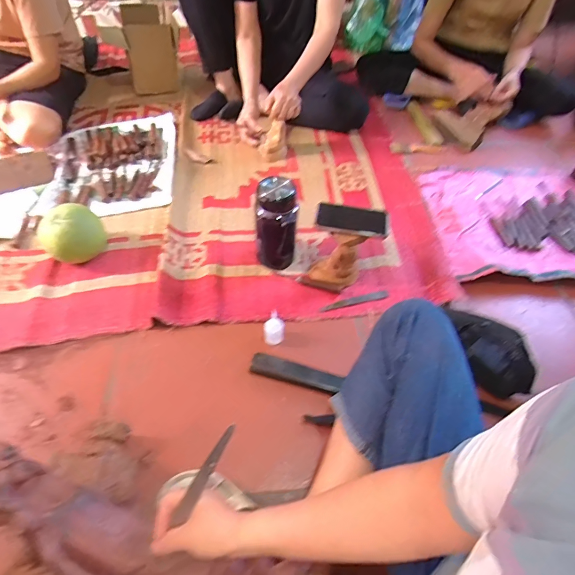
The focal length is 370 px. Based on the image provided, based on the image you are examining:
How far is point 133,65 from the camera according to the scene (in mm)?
1324

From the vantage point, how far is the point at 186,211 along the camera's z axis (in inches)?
39.54

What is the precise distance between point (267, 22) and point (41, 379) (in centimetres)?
117.3

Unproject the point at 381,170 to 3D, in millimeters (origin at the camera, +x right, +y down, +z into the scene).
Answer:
(283, -351, 1121)

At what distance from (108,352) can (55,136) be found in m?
0.764

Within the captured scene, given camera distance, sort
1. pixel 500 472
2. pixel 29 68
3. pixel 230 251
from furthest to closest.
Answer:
pixel 29 68 > pixel 230 251 > pixel 500 472

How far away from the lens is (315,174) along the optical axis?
3.708 ft

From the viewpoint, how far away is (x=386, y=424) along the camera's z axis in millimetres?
517

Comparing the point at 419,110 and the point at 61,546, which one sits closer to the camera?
the point at 61,546

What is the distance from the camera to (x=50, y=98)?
48.32 inches

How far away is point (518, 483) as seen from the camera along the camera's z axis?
240 mm

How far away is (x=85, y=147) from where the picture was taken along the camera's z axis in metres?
1.138

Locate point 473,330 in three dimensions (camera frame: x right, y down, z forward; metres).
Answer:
(0.352, 0.082, 0.708)

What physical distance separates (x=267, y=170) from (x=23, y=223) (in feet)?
2.191

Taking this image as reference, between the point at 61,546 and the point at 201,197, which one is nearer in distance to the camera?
the point at 61,546

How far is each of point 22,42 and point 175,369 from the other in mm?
1150

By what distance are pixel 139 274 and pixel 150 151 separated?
47.4 centimetres

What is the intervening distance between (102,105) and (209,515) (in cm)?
140.0

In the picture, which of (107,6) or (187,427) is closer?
(187,427)

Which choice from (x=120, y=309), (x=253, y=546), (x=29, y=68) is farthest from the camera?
(x=29, y=68)

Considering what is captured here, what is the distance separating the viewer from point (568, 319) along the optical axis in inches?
32.91

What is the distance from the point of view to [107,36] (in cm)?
157.7

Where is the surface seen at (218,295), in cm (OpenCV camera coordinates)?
(-15.6, 1.8, 84.4)
